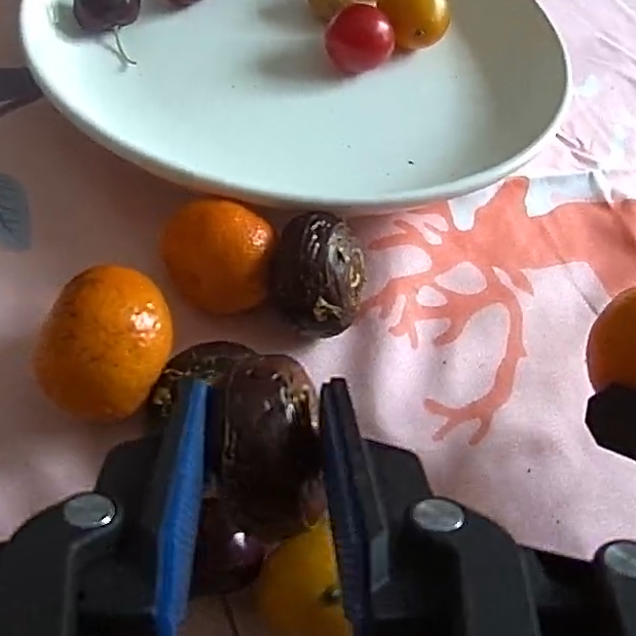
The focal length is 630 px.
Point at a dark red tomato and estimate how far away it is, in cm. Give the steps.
Pixel: (360, 42)
Opposite edges: (344, 7), (374, 67)
Size in the image = √((374 - 344)² + (67 - 7)²) = 67 px
Real size ≈ 3.0 cm
Distance from the camera = focal length · real size / size in the image = 630 · 3.0 / 67 = 28.2 cm
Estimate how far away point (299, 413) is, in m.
0.118
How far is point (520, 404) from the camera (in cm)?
19.7
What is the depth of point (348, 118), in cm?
26.5
